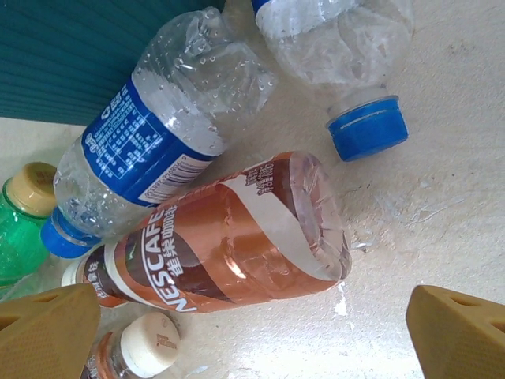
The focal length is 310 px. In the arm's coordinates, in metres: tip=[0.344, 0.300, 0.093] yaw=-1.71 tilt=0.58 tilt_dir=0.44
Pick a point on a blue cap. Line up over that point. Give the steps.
Blue cap: at (374, 126)
Where the gripper would land: (270, 283)
Offset right in the image ≈ 0.035 m
Offset up in the image ≈ 0.058 m
Image right, in the arm's axes = (cos(yaw), sin(yaw)) = (cos(-1.71), sin(-1.71)) = (-0.139, -0.990)
Image up, in the arm's axes = (-sin(yaw), cos(yaw)) = (0.990, -0.139)
Move = offset right × image right + offset up × image up = 0.035 × (-0.139, -0.990) + 0.058 × (0.990, -0.139) = (0.053, -0.043) m
Goal = tip + move = (0.344, 0.300) + (0.053, -0.043) = (0.397, 0.257) m
Length of the move = √(0.053² + (-0.043)²) = 0.068 m
Already lined up (within 0.02 m)? 0.068 ≥ 0.02, so no
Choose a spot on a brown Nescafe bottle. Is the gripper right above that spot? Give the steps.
Brown Nescafe bottle: at (256, 236)
Where the gripper would land: (270, 283)
Offset right in the image ≈ -0.003 m
Offset up in the image ≈ 0.017 m
Image right, in the arm's axes = (cos(yaw), sin(yaw)) = (cos(-1.71), sin(-1.71)) = (-0.139, -0.990)
Image up, in the arm's axes = (-sin(yaw), cos(yaw)) = (0.990, -0.139)
Move = offset right × image right + offset up × image up = -0.003 × (-0.139, -0.990) + 0.017 × (0.990, -0.139) = (0.017, 0.001) m
Goal = tip + move = (0.344, 0.300) + (0.017, 0.001) = (0.361, 0.301) m
Length of the move = √(0.017² + 0.001²) = 0.017 m
Lined up (within 0.02 m)? 0.017 < 0.02, so yes
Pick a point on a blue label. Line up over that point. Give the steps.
Blue label: at (136, 155)
Where the gripper would land: (270, 283)
Offset right in the image ≈ -0.062 m
Offset up in the image ≈ 0.047 m
Image right, in the arm's axes = (cos(yaw), sin(yaw)) = (cos(-1.71), sin(-1.71)) = (-0.139, -0.990)
Image up, in the arm's axes = (-sin(yaw), cos(yaw)) = (0.990, -0.139)
Move = offset right × image right + offset up × image up = -0.062 × (-0.139, -0.990) + 0.047 × (0.990, -0.139) = (0.055, 0.055) m
Goal = tip + move = (0.344, 0.300) + (0.055, 0.055) = (0.399, 0.355) m
Length of the move = √(0.055² + 0.055²) = 0.078 m
Already lined up (within 0.02 m)? 0.078 ≥ 0.02, so no
